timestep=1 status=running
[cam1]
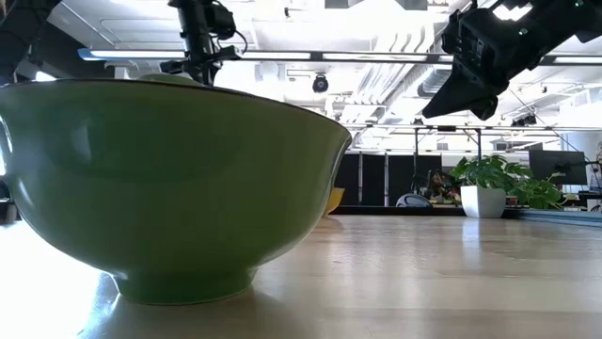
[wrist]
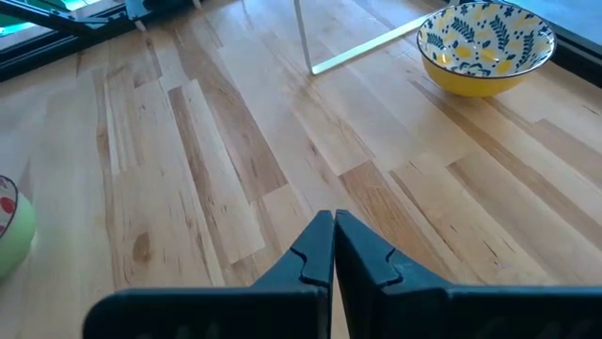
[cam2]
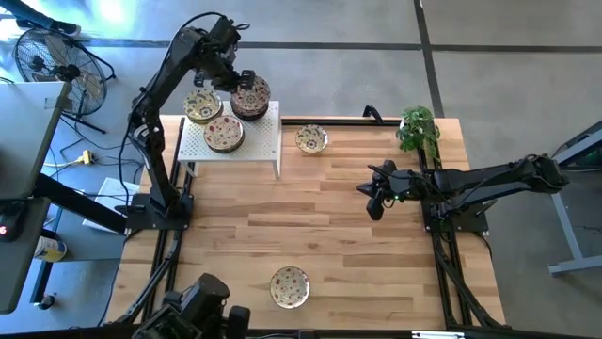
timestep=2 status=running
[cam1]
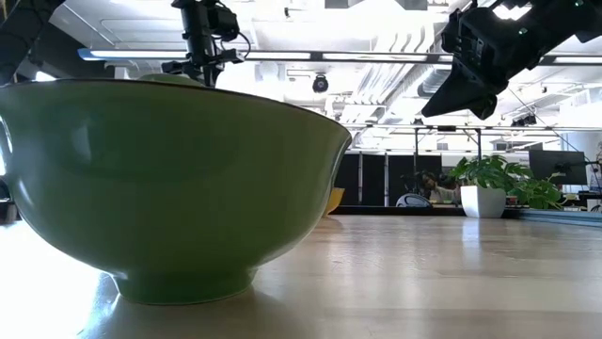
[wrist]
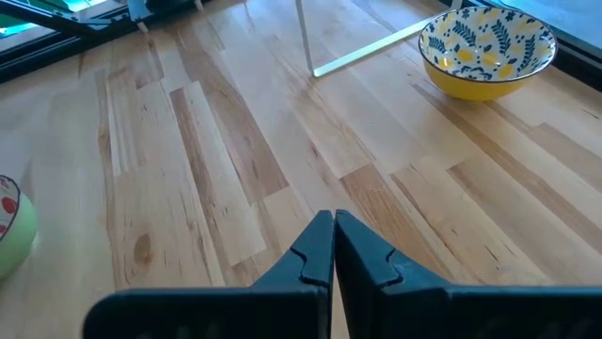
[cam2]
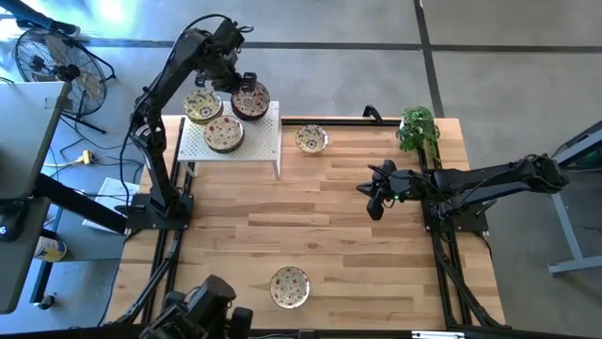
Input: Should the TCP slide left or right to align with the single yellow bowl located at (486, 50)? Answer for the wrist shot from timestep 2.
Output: right
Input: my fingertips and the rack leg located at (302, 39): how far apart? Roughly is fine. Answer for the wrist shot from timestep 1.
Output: 29 cm
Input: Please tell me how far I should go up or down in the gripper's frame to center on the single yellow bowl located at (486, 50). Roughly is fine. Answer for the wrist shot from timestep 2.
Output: up: 6 cm
